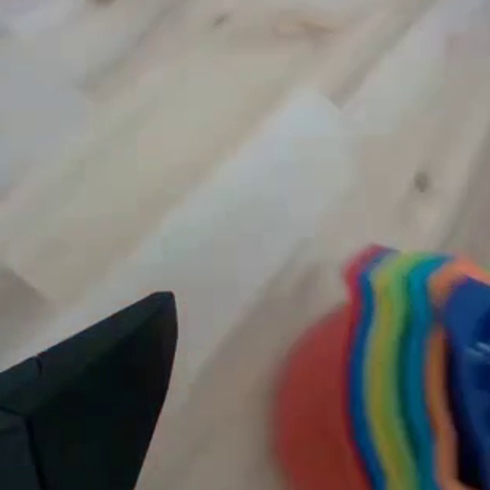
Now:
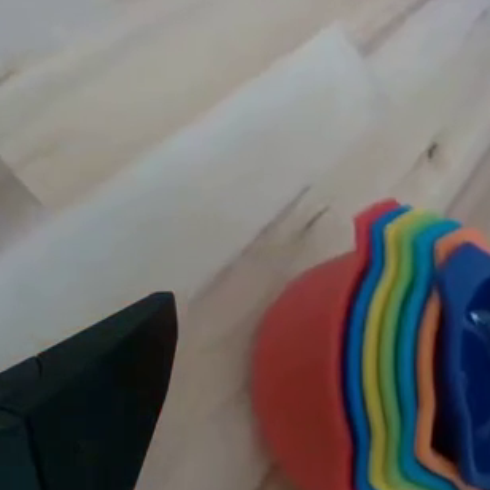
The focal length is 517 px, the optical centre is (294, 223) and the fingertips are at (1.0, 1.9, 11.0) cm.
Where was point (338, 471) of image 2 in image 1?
out of view
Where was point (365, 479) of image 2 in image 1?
out of view
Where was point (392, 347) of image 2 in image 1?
[397, 388]
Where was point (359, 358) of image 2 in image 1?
[363, 404]
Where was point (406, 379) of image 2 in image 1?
[417, 416]
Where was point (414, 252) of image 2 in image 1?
[407, 292]
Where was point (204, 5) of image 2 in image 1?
[178, 89]
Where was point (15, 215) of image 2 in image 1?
[28, 316]
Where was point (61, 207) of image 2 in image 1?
[70, 302]
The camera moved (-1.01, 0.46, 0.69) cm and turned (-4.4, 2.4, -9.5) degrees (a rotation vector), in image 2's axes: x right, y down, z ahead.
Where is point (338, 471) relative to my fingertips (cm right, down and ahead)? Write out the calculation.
In image 1: out of view, so can't triangulate
Depth ≈ 12.1 cm
Right of the camera = (x − centre x) × depth / focal length = (338 − 294) × 12.1 / 517 = 1.0 cm
Down from the camera = (y − centre y) × depth / focal length = (471 − 223) × 12.1 / 517 = 5.8 cm
Offset = (right, down, depth) − fingertips = (1.0, 5.8, 12.1) − (1.0, 1.9, 11.0) = (0.0, 3.9, 1.1) cm
Between the fingers? no
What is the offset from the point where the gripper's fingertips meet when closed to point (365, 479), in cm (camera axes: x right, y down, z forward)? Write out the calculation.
In image 1: out of view, so can't triangulate
Depth ≈ 11.6 cm
Right of the camera = (x − centre x) × depth / focal length = (365 − 294) × 11.6 / 517 = 1.6 cm
Down from the camera = (y − centre y) × depth / focal length = (479 − 223) × 11.6 / 517 = 5.7 cm
Offset = (right, down, depth) − fingertips = (1.6, 5.7, 11.6) − (1.0, 1.9, 11.0) = (0.6, 3.8, 0.6) cm
Between the fingers? no
